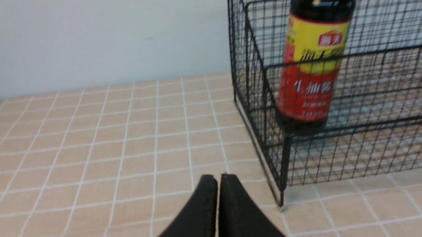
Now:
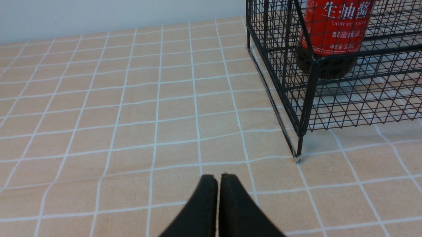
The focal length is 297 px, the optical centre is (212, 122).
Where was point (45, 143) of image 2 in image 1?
[53, 196]
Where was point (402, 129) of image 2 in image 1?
[371, 179]
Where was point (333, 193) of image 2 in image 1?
out of view
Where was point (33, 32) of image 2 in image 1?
[38, 87]
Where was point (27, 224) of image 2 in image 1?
out of view
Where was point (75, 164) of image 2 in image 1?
[82, 216]
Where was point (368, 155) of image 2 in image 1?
[341, 203]
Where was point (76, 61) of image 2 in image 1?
[79, 115]
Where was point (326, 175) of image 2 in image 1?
[305, 222]
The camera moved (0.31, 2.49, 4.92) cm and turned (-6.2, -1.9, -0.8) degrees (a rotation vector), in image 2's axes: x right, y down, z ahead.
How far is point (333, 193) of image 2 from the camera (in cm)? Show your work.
Match in image 1: out of view, so can't triangulate
Depth ≈ 26.6 cm
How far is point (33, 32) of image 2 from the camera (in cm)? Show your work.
Match in image 1: (38, 87)
Lens distortion: small
With the camera's turn undone = (38, 87) rotated by (6.2, 1.9, 0.8) degrees = (49, 52)
Shift in y = 52 − 32 = 20 px
Pixels from centre = 52 − 122 = -70 px
Depth = (focal length × move down − pixels from centre × move ahead) ÷ shift = (297 × 2.49 − (-70) × 4.92) ÷ 20 = (739.53 − (-344.4)) ÷ 20 = 1083.93 ÷ 20 = 54.2 cm
